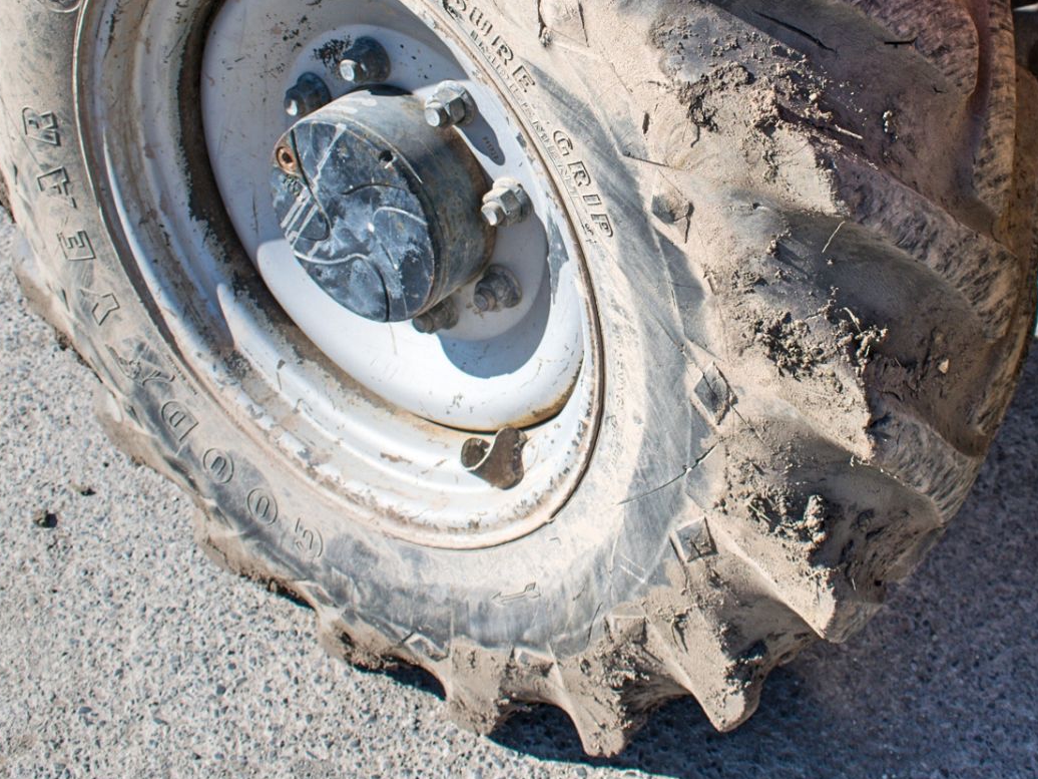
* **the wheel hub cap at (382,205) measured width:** 0.20 m
